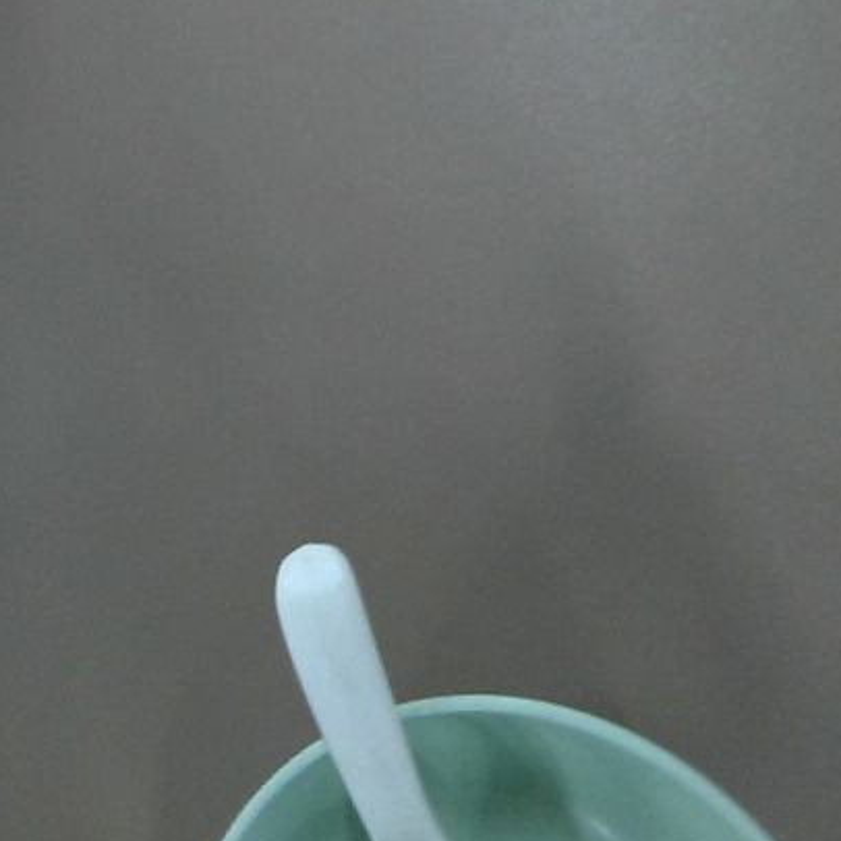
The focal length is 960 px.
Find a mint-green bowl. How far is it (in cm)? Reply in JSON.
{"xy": [547, 796], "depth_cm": 22.9}
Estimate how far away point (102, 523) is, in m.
0.286
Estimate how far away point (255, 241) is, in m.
0.286
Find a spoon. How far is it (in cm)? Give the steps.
Position in the image: (378, 740)
Endpoints: (326, 741), (395, 713)
Apparent size = sqrt((395 - 326)^2 + (741 - 713)^2) = 74 px
Real size ≈ 1.6 cm
Depth = focal length * real size / apparent size = 960 * 1.6 / 74 = 20.8 cm
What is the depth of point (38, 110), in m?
0.316
